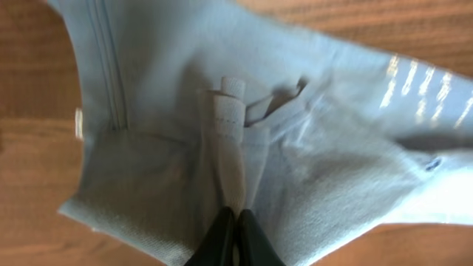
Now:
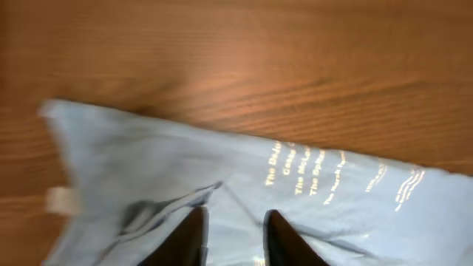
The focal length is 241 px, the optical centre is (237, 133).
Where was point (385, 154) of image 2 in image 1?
out of view
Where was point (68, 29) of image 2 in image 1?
out of view
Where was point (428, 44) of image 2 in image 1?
out of view
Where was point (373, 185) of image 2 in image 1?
out of view
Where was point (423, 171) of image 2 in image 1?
out of view
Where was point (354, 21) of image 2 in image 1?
out of view
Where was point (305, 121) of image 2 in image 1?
[431, 48]
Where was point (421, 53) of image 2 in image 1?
out of view
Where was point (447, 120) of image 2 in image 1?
out of view
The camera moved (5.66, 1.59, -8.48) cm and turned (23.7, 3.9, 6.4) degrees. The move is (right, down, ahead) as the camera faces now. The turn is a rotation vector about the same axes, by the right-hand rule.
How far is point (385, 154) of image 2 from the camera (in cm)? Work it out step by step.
Same point in image 1: out of view, so can't triangulate
Depth by eye ~ 34.4 cm
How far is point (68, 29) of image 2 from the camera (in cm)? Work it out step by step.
Same point in image 1: out of view, so can't triangulate
Depth by eye ~ 24.4 cm
